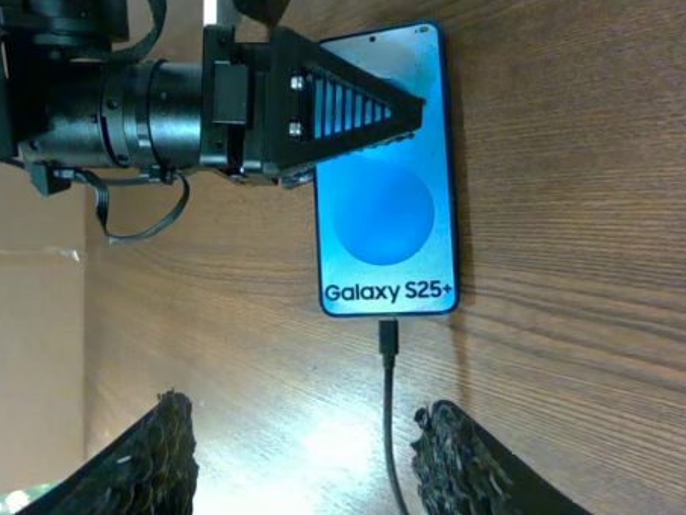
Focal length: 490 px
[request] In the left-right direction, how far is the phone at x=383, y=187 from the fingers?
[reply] Right 1.5 in.
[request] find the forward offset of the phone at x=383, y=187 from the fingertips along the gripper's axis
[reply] 7.4 in.
